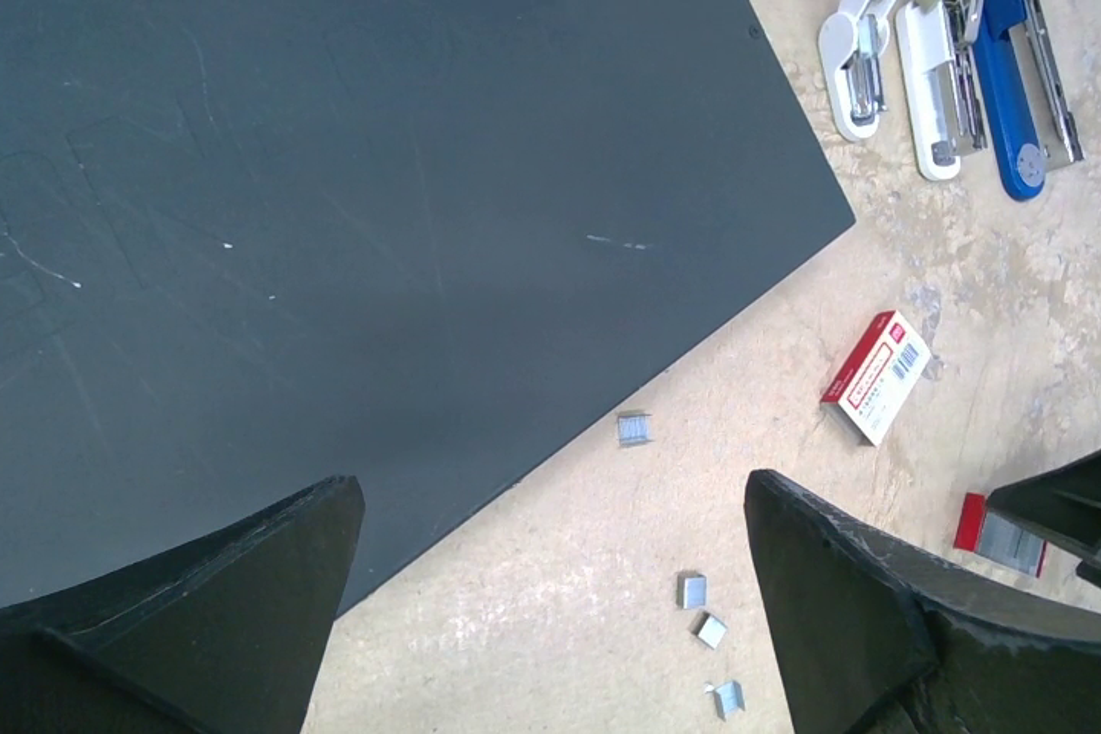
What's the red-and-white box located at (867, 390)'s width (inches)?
1.6 inches
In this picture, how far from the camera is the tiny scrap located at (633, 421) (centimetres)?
31.0 centimetres
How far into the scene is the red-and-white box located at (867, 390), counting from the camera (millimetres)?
354 millimetres
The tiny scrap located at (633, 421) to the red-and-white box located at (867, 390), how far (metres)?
0.137 metres
